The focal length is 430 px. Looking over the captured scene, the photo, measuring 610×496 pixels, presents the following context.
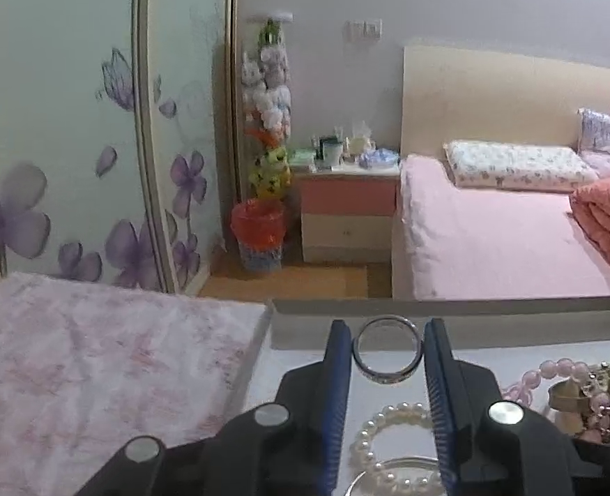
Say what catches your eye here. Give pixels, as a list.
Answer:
- pearl bracelet (390, 455)
- silver bangle (388, 359)

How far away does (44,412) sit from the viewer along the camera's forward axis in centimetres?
26.1

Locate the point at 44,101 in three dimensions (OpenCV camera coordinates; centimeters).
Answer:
(-68.3, -35.0, 89.8)

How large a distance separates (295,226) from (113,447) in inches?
74.14

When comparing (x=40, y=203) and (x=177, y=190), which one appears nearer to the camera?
(x=40, y=203)

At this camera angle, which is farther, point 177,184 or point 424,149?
point 424,149

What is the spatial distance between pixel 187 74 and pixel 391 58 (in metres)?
0.978

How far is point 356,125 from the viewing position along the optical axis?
2.072 metres

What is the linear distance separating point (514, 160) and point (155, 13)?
1.557m

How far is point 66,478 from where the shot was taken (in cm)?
21.1

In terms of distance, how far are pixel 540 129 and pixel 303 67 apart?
1234mm

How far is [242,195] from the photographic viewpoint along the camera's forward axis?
2.259 metres

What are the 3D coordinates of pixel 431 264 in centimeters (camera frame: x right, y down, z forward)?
(33.6, 4.4, 110.5)

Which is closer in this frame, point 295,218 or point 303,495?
point 303,495

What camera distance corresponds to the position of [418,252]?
3.915 feet

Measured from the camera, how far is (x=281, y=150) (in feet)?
6.642

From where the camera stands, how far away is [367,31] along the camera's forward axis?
188.9 cm

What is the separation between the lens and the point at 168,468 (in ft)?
0.226
